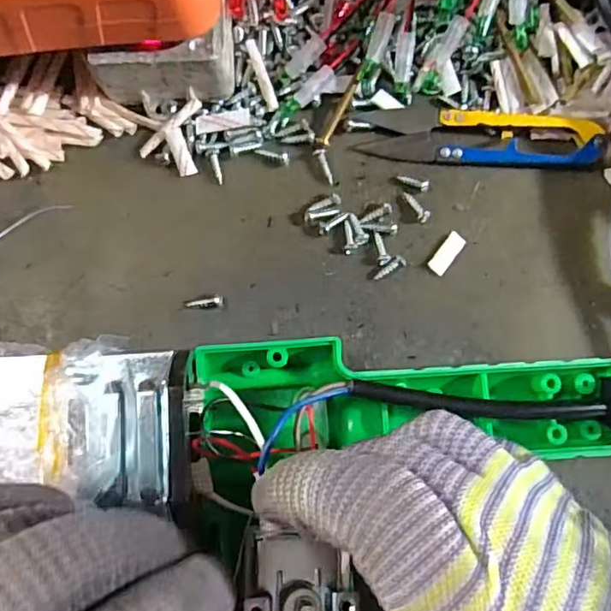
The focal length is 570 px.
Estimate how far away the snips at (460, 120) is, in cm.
23.3
